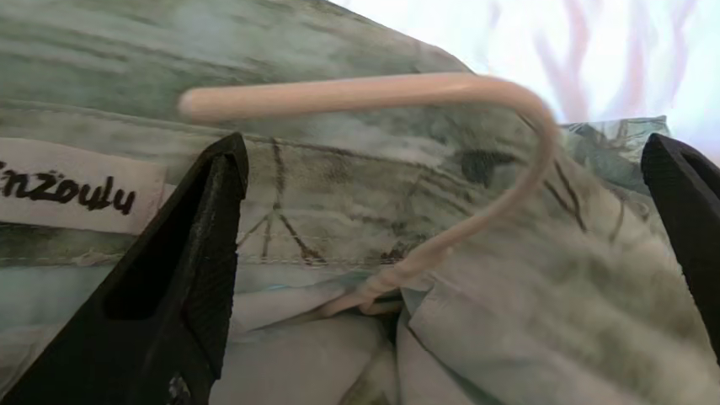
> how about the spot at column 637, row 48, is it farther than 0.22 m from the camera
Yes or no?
yes
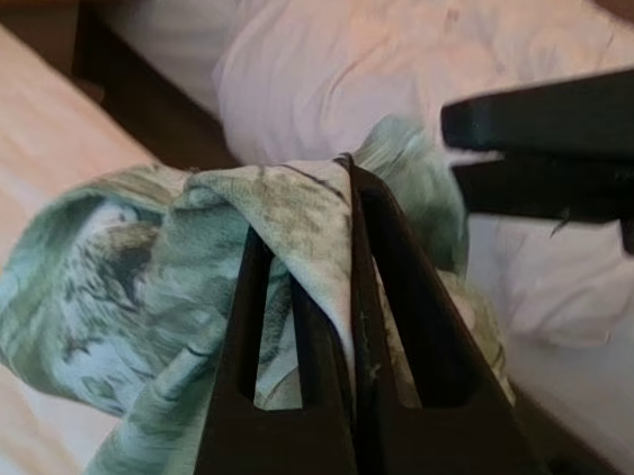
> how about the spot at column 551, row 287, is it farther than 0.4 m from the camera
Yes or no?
yes
